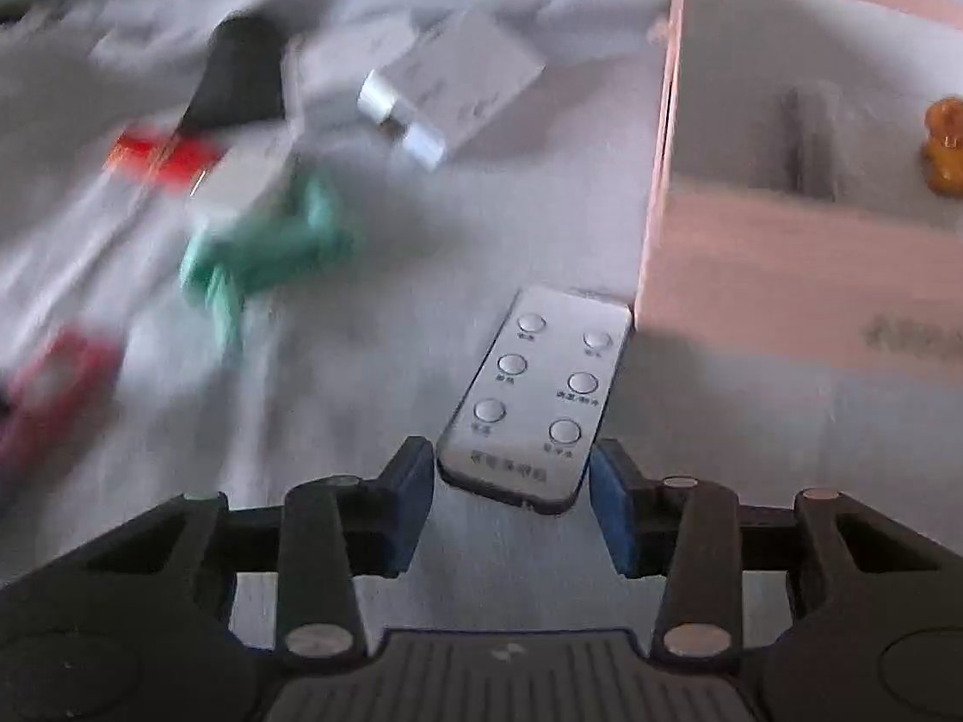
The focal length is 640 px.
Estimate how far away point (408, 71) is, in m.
0.261
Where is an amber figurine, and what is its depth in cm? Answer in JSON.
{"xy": [952, 145], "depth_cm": 24.1}
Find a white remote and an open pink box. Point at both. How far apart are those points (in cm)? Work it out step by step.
White remote: at (540, 397), depth: about 18.8 cm
Open pink box: at (896, 255), depth: about 15.6 cm
Offset across the image: about 10.8 cm
Depth offset = 18.8 - 15.6 = 3.2 cm
Total distance = sqrt(offset across the image^2 + depth offset^2) = sqrt(10.8^2 + 3.2^2) = 11.3 cm
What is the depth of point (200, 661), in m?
0.047
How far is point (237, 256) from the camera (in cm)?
21.6
